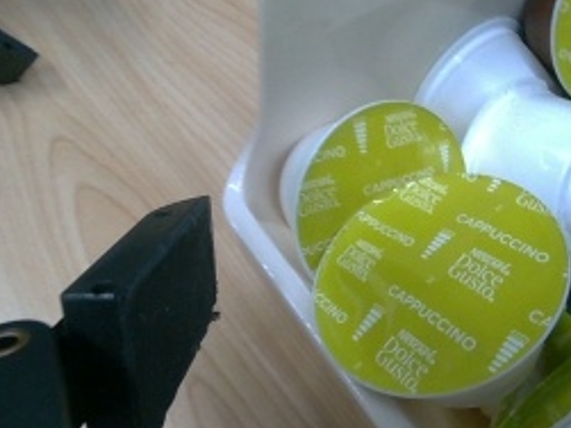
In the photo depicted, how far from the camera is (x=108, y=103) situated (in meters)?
0.230

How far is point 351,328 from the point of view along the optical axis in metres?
0.097

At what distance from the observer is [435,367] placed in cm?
8.5

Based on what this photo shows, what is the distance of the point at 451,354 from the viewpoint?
8.5cm

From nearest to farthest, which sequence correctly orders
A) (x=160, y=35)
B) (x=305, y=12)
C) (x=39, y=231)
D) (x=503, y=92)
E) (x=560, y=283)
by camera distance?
(x=560, y=283), (x=305, y=12), (x=503, y=92), (x=39, y=231), (x=160, y=35)

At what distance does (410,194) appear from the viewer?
4.21 inches

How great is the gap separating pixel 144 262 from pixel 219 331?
10.5 centimetres

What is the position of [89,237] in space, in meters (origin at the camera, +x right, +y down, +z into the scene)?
(-0.072, 0.009, 0.193)

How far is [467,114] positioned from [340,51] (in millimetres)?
44

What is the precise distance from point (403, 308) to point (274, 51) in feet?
0.204

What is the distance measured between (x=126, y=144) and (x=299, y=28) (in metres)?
0.128

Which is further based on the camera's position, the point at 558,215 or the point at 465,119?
the point at 465,119

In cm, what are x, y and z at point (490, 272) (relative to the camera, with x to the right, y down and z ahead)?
(3.9, 1.1, 9.0)

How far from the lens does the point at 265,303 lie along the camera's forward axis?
0.177 metres

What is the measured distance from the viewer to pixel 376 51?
129 millimetres

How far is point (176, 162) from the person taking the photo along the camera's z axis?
0.696 ft

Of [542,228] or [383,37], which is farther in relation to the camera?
[383,37]

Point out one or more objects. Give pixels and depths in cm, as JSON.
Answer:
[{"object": "green-lidded Cappuccino capsule", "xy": [442, 281], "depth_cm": 9.3}, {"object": "wooden table", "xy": [32, 183], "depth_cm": 20.6}]
